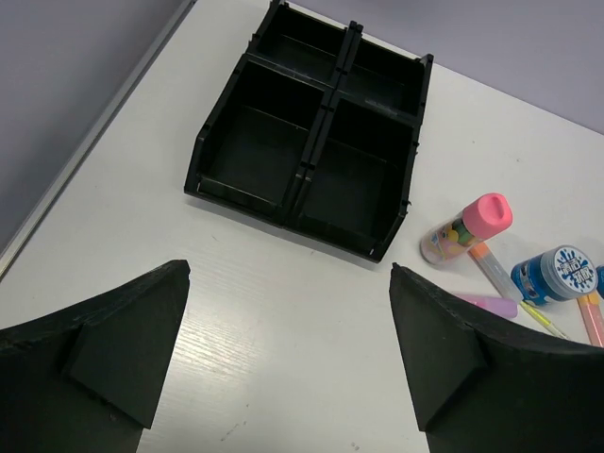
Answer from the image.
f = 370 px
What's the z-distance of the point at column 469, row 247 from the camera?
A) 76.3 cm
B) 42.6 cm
B

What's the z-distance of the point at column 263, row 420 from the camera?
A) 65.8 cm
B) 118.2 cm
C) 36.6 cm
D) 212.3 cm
C

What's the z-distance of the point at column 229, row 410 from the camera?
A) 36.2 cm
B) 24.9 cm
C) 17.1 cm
A

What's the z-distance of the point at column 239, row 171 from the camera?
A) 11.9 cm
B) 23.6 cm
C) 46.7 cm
C

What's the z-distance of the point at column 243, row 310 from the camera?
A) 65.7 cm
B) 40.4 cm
B

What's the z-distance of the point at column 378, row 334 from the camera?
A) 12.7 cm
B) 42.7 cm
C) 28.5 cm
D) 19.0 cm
B

